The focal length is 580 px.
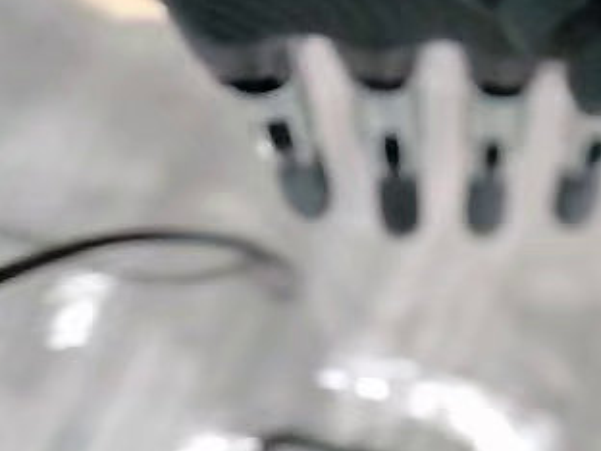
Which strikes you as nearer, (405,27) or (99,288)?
(405,27)

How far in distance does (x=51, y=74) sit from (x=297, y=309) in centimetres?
36.2

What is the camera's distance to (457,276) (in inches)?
24.41

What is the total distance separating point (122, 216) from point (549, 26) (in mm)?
637

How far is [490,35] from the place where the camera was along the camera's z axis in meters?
0.098

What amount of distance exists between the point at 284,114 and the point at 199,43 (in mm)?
28

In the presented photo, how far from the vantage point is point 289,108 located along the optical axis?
132 mm

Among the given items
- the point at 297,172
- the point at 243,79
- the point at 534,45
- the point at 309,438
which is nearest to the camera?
the point at 534,45

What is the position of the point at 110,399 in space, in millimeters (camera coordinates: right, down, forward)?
(-190, 178, 618)

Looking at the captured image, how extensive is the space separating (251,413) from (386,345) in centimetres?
15.6

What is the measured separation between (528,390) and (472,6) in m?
0.571

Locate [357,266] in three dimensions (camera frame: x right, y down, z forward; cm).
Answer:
(6.1, 4.4, 63.3)

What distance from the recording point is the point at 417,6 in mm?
92

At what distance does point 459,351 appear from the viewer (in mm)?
595

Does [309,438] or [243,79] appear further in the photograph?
[309,438]

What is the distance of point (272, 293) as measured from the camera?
63.3 cm

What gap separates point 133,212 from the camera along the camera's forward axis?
26.47 inches

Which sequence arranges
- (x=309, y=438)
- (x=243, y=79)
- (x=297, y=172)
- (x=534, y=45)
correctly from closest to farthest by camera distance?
(x=534, y=45), (x=243, y=79), (x=297, y=172), (x=309, y=438)

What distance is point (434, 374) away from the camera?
0.591 meters

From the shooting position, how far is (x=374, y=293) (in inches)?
24.51

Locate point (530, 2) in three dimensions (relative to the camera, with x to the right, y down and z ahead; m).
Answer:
(0.028, -0.026, 0.072)

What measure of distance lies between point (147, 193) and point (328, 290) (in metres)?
0.216

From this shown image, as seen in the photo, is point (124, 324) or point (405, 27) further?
point (124, 324)
